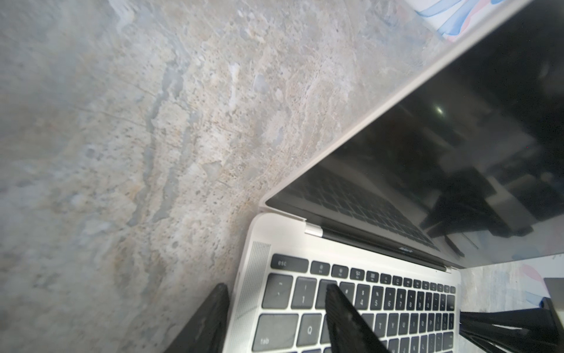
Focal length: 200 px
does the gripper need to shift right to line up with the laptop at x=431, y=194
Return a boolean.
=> True
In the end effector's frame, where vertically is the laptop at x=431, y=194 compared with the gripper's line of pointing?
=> Up by 4.1 centimeters.
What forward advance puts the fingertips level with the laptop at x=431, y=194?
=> 1.7 centimeters.
